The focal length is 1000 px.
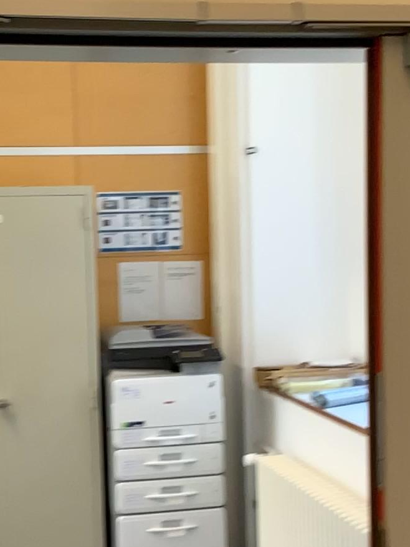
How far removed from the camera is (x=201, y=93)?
16.3 ft

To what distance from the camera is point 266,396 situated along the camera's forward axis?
14.7 feet

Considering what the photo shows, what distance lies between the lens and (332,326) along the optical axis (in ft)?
15.4

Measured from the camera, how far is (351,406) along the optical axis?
12.8ft

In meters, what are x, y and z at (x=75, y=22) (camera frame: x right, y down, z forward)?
(-0.23, -0.44, 1.77)

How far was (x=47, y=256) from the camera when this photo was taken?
4.32 meters

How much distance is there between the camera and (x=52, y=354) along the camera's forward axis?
4341mm

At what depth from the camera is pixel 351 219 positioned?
472 centimetres

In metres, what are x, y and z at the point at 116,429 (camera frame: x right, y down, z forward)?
(-0.38, 0.68, 4.29)

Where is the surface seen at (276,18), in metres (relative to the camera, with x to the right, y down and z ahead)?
(0.13, -0.46, 1.83)

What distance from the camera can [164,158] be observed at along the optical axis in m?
4.95

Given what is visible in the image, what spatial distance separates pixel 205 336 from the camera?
4977 millimetres
